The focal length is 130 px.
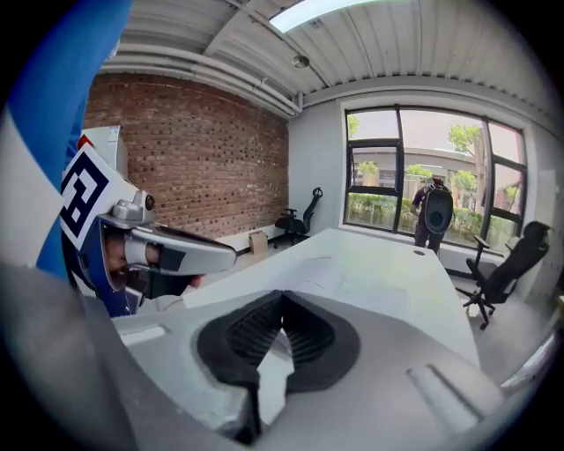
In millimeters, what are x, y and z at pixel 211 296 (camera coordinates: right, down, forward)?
(-169, 166, 272)

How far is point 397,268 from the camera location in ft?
1.160

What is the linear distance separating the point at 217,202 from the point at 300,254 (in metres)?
1.596

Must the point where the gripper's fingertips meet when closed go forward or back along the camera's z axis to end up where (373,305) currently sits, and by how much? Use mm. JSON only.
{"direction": "forward", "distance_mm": 117}

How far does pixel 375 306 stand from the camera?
0.220 m

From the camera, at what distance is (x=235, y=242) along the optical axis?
79.56 inches

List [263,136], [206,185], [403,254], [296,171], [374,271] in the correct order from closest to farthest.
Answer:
[374,271]
[403,254]
[206,185]
[263,136]
[296,171]

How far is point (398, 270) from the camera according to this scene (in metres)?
0.338

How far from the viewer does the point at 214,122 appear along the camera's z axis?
1387 mm

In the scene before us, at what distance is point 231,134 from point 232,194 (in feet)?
2.884

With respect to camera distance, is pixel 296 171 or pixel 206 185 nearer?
pixel 206 185

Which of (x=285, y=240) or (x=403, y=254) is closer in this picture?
(x=403, y=254)

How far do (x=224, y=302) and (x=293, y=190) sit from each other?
8.704 ft

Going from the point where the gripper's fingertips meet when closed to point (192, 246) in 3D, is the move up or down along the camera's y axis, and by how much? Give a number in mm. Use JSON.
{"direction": "up", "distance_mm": 35}

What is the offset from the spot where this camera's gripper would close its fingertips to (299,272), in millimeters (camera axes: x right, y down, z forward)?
(55, 82, 267)

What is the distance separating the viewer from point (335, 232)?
0.745 meters

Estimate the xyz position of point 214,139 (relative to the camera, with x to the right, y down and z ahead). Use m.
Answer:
(-0.893, -1.142, 1.456)

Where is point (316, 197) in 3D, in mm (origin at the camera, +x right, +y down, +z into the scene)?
(566, -473, 2134)

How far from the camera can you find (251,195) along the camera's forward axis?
2105 millimetres

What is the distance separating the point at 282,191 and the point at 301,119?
5.062 feet

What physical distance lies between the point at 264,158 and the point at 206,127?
3.482 ft

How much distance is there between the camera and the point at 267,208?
7.980 feet

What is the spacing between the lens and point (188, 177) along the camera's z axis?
1.334 meters

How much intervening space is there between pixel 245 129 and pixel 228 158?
0.579 metres

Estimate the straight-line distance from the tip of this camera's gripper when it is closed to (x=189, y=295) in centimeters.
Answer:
29.0

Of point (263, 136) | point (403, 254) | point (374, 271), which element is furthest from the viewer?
point (263, 136)

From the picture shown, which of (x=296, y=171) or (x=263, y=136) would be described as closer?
(x=263, y=136)
